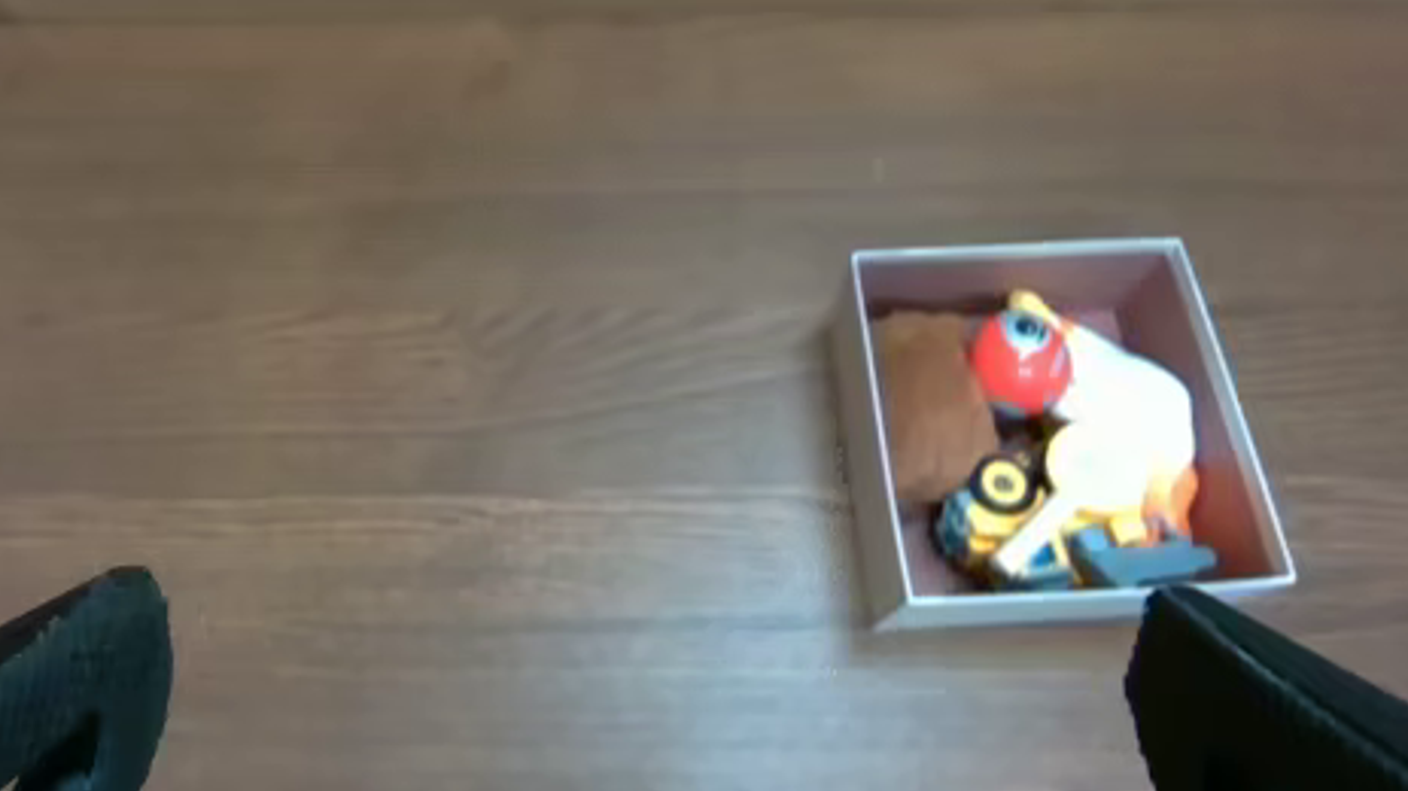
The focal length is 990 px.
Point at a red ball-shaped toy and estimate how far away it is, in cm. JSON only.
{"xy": [1023, 363], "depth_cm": 53.5}
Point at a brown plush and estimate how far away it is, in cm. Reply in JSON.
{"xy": [941, 433], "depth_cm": 52.4}
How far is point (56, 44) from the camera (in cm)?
74.2
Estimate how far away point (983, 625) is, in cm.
54.9
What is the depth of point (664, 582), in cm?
56.0
